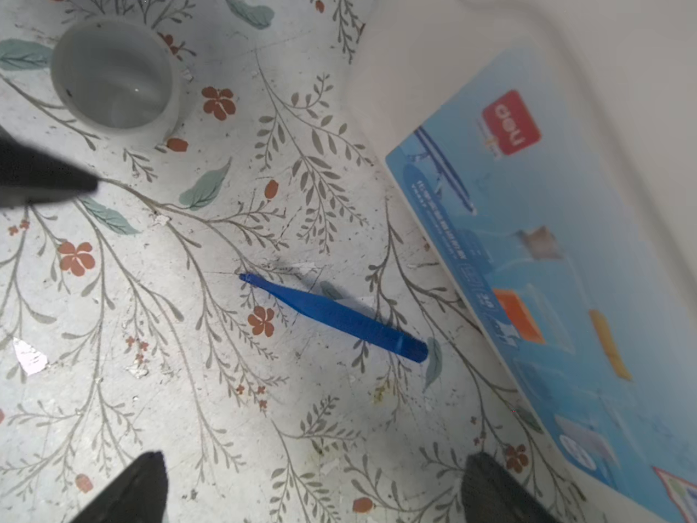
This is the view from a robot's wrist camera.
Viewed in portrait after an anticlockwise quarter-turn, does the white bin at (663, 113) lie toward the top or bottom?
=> top
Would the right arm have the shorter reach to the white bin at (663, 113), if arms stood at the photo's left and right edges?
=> yes
